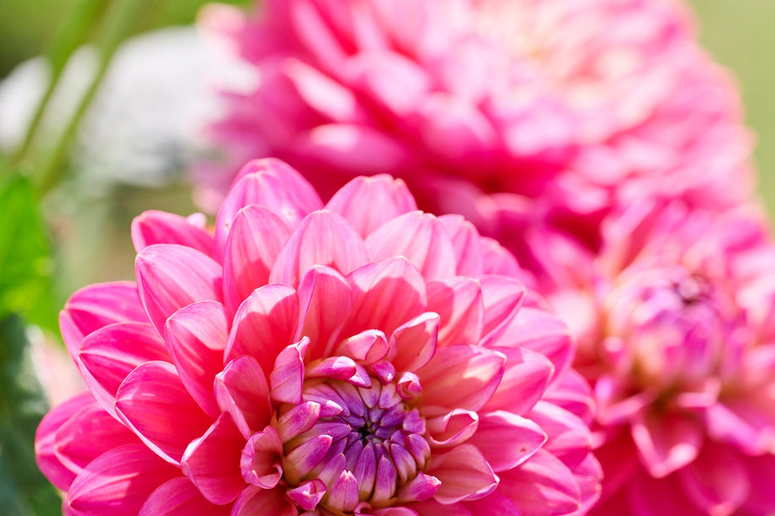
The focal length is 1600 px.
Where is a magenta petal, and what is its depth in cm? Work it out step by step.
Position in the image: (198, 348)
Edges: (196, 304), (203, 409)
Size in the image = √((203 − 196)² + (409 − 304)²) = 105 px
Real size ≈ 1.7 cm
Depth = focal length × real size / size in the image = 1600 × 1.7 / 105 = 25.9 cm
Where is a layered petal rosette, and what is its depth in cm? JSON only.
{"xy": [321, 458], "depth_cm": 27.3}
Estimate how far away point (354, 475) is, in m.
0.275
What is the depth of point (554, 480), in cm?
26.8
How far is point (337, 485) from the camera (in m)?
0.273
